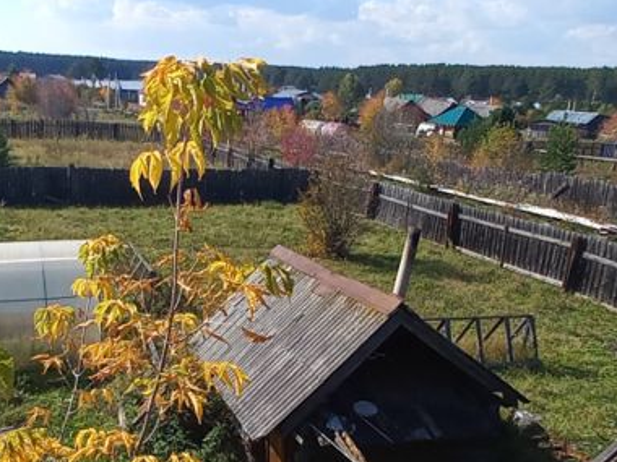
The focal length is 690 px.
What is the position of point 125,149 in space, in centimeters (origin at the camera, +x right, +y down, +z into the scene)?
(-1236, -540, 4508)

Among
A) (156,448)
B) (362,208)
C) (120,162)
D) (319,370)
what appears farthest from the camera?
(120,162)

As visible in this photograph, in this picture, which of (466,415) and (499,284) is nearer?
(466,415)

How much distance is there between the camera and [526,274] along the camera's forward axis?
827 inches

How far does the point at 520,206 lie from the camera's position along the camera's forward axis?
100 feet

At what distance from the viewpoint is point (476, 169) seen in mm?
36228

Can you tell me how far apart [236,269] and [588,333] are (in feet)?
48.2

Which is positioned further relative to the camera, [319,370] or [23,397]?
[23,397]

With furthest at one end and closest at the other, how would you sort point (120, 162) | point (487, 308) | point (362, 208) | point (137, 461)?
point (120, 162), point (362, 208), point (487, 308), point (137, 461)

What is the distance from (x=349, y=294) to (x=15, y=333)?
699 cm

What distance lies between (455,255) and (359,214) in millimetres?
4592

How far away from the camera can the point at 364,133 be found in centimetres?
5214

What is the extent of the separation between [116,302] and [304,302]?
21.3ft

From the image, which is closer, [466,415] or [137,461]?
[137,461]

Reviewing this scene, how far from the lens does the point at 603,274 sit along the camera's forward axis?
1879 cm

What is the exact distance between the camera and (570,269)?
63.7 feet

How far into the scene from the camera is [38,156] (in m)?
40.2

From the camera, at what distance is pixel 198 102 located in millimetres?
2617

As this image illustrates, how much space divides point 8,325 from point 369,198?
1806 cm

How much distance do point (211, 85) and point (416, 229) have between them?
25.8ft

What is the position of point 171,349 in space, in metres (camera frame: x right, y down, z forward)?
(-0.67, 0.58, 3.25)

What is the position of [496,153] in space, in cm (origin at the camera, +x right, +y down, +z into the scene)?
(949, -398, 3849)

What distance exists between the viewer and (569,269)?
19.5 metres
